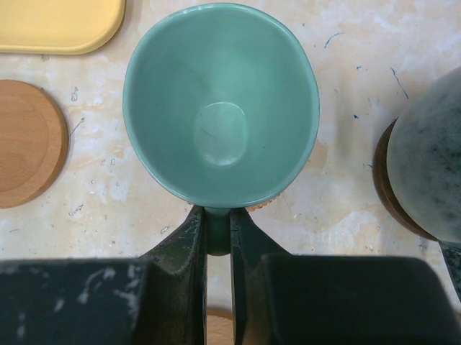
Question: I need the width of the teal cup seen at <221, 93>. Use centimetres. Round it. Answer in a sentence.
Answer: The physical width of the teal cup seen at <221, 93> comes out to 8 cm.

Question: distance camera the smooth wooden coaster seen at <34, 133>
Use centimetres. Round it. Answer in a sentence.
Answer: From the viewpoint of this photo, the smooth wooden coaster seen at <34, 133> is 19 cm away.

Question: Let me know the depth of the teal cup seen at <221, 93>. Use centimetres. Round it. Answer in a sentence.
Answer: The teal cup seen at <221, 93> is at a depth of 17 cm.

